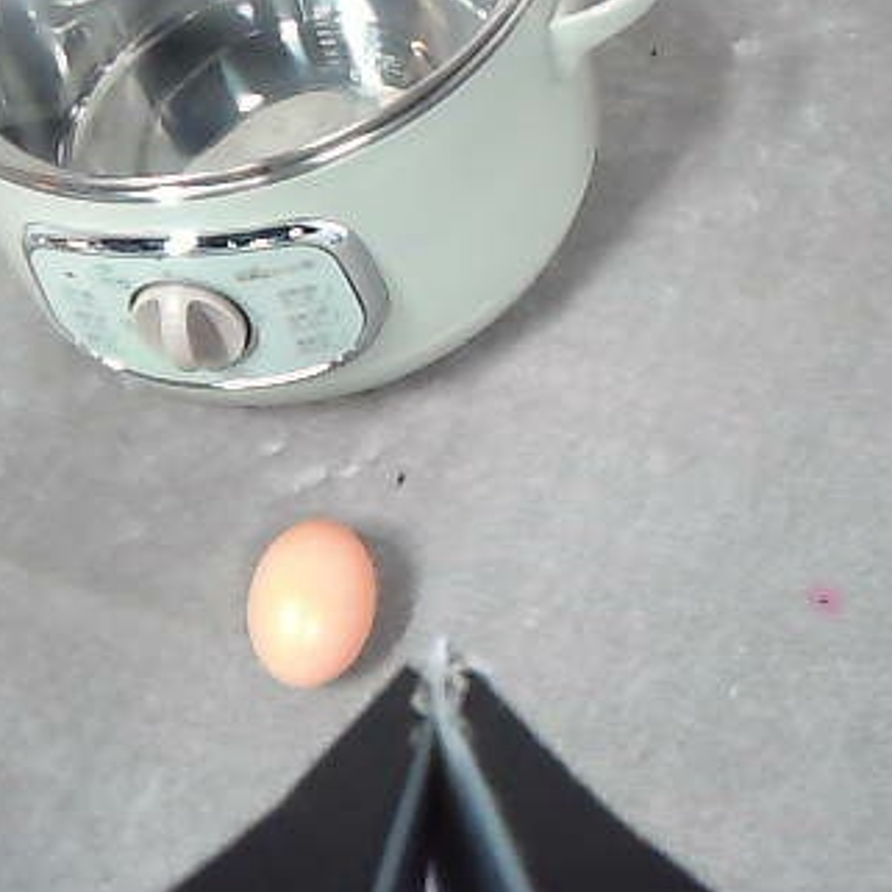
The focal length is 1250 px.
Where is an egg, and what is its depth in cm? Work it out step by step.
Pixel: (309, 601)
Opposite edges: (312, 521), (312, 687)
Span in pixels = 687 - 521 = 166 px
Physical span ~ 5.7 cm
Depth = focal length * physical span / span in pixels = 1250 * 5.7 / 166 = 42.9 cm
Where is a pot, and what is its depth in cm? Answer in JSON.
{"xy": [457, 204], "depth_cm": 41.7}
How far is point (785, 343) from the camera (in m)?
0.47
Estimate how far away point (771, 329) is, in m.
0.48
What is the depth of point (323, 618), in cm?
41.1
